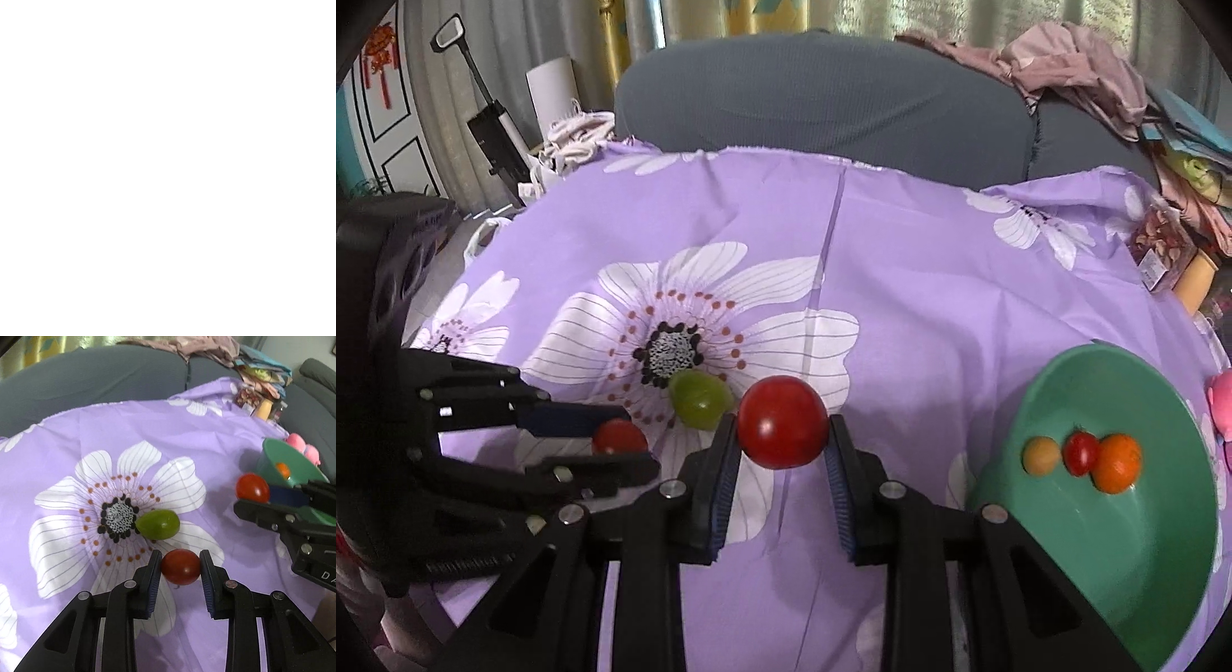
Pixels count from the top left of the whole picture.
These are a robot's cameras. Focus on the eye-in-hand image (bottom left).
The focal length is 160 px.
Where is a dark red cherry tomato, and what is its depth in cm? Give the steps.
Position in the image: (180, 570)
Edges: (180, 548), (180, 585)
Apparent size = 585 - 548 = 37 px
Physical size ≈ 2.6 cm
Depth = focal length * physical size / apparent size = 160 * 2.6 / 37 = 11.2 cm
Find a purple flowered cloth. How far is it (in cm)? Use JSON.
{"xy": [208, 444], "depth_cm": 28.9}
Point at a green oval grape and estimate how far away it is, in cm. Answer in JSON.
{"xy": [158, 525], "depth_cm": 15.8}
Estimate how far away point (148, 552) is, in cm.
16.4
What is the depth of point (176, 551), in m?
0.11
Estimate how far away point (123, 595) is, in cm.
6.7
